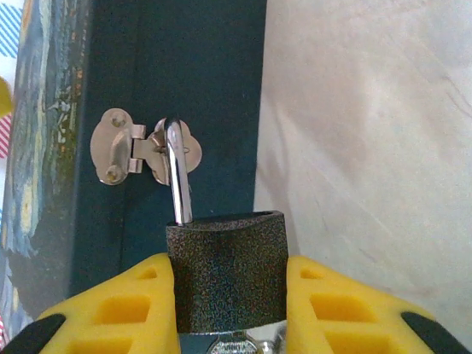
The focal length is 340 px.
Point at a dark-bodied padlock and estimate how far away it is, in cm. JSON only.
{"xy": [228, 259], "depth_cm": 7.9}
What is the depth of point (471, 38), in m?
0.09
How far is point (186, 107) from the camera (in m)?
0.12
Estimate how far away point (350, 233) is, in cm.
10.8
